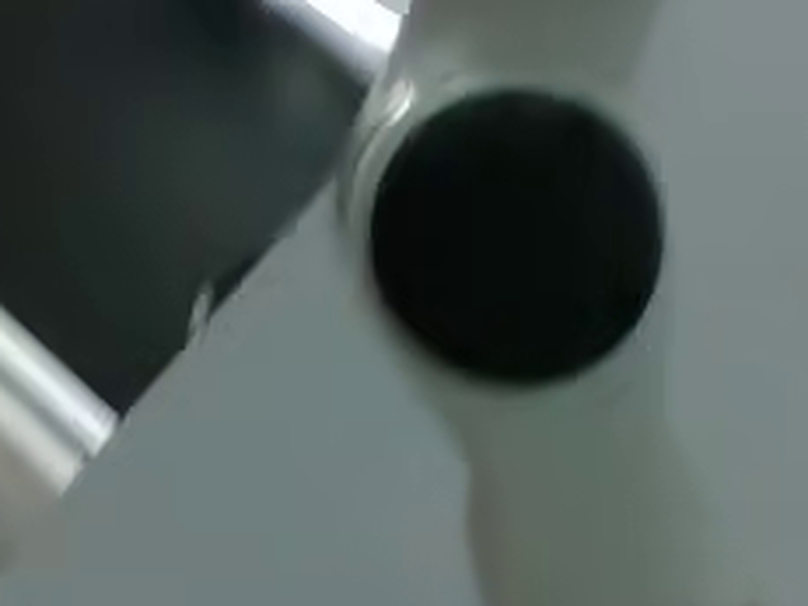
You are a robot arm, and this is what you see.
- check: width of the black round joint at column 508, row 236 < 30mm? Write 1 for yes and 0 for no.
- 0
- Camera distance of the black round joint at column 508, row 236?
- Approximately 375mm.
